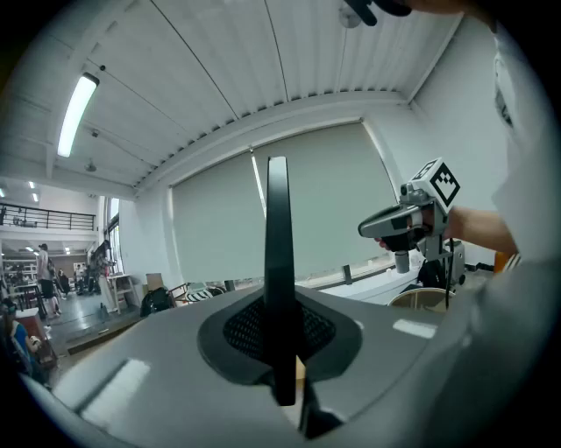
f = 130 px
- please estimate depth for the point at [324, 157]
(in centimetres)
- I'd say 162.1 centimetres.
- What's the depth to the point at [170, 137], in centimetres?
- That's 143.1 centimetres.
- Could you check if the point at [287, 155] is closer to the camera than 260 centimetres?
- yes
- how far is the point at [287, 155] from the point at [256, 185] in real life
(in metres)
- Straight line: 0.608 metres.
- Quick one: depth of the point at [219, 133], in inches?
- About 63.7 inches.
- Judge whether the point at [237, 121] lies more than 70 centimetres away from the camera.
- yes
